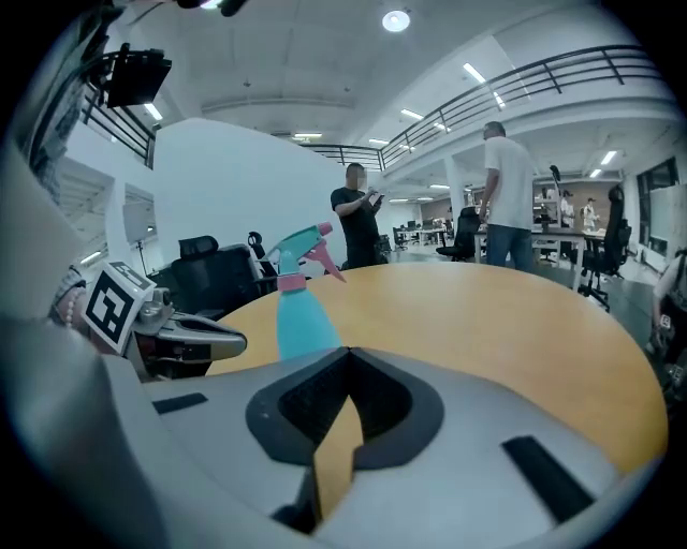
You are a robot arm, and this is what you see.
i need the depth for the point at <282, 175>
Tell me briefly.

The distance from the camera to the point at <282, 175> is 2326 mm.

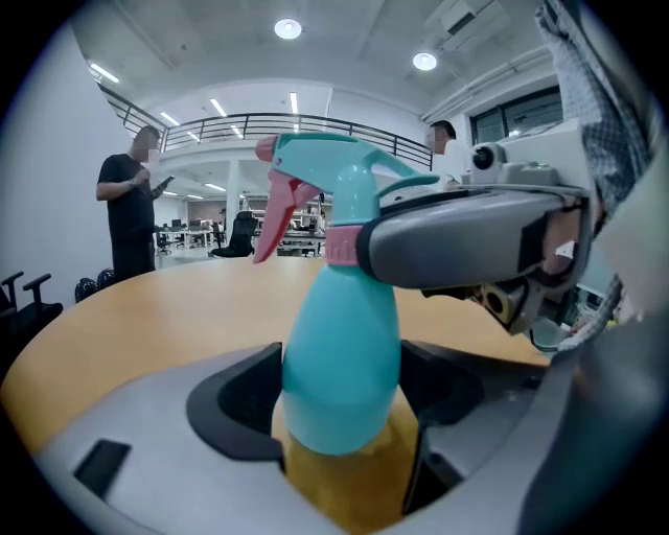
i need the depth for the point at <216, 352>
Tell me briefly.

The distance from the camera to the point at <216, 352> is 145 mm.

